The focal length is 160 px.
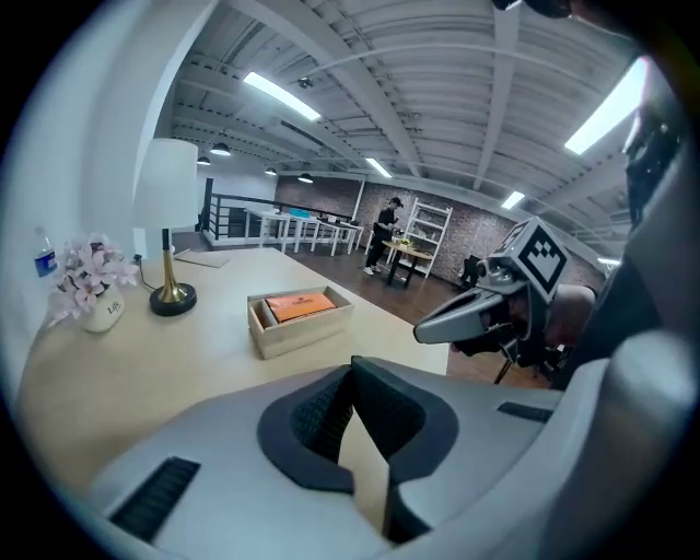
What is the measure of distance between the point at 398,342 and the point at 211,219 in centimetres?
372.7

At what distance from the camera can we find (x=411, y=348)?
429 mm

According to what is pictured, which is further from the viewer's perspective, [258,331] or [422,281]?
[422,281]

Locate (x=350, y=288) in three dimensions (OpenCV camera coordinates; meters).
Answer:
(-0.011, 0.120, 2.358)

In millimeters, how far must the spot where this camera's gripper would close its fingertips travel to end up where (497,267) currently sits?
199

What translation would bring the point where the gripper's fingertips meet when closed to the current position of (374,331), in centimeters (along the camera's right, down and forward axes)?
(5.9, 9.8, 35.2)

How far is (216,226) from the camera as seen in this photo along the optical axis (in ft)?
7.20

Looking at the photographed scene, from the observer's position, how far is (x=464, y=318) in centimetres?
14.6

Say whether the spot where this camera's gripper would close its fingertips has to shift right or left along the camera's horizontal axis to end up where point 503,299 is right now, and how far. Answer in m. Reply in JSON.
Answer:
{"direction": "right", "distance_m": 0.148}

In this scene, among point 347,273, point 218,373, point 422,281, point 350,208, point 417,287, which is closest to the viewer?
point 218,373

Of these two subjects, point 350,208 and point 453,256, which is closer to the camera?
point 453,256

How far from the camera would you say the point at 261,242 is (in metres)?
2.42

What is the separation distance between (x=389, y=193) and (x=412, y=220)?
3.596 ft

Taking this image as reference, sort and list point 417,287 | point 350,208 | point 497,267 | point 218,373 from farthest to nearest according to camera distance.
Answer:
point 350,208 → point 417,287 → point 218,373 → point 497,267

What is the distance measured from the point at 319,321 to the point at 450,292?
396.2 cm

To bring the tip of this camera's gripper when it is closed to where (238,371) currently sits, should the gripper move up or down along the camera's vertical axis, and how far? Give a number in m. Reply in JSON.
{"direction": "down", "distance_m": 0.108}

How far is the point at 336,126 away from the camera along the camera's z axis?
257.1 cm

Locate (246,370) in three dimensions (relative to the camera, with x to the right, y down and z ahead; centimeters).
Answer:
(-18.7, 16.2, 24.4)

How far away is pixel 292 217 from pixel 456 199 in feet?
13.18

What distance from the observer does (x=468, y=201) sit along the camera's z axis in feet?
11.51

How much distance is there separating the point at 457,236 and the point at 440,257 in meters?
0.73

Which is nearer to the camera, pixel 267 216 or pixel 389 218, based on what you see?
pixel 267 216

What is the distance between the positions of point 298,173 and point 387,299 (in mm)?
5291

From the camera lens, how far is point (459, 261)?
13.003ft

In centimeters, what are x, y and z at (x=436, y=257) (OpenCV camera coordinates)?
(233.8, -61.1, 419.4)

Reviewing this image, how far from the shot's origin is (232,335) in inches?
11.79

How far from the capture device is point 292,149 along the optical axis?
3.46m
